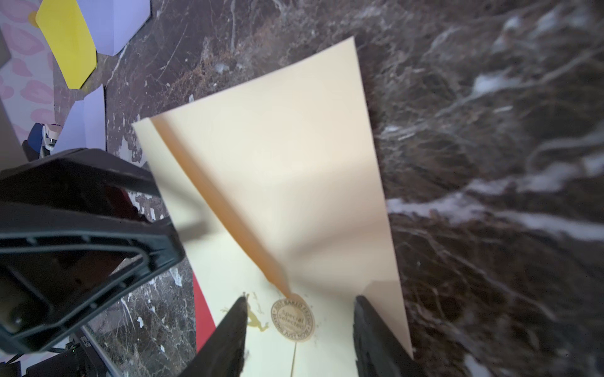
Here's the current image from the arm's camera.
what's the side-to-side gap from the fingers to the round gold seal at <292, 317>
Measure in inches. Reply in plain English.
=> The lateral move that lines the hand up with the round gold seal at <292, 317> is 0.2 inches to the left.
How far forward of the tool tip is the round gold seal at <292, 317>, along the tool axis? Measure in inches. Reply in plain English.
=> The gripper's remaining advance to be level with the round gold seal at <292, 317> is 0.4 inches.
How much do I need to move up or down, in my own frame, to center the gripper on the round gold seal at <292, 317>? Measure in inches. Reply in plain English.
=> Measured in the wrist cam image, the round gold seal at <292, 317>'s vertical distance from the end effector's aim line is 0.7 inches down.
